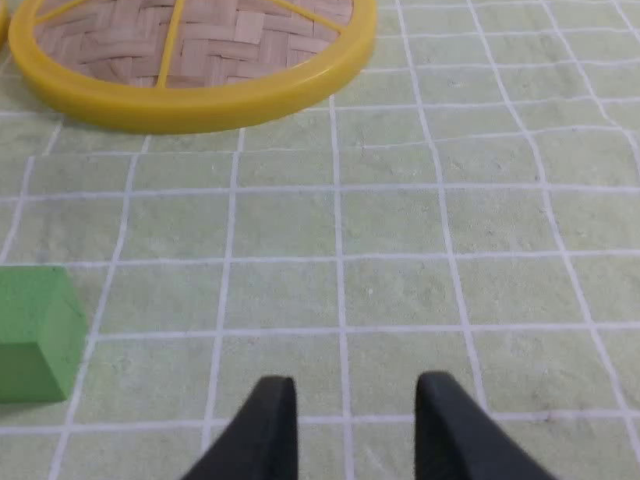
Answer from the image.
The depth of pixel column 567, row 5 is 18.2 inches.
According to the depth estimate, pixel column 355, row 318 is 10.8 inches from the camera.
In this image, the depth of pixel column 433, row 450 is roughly 3.9 inches.
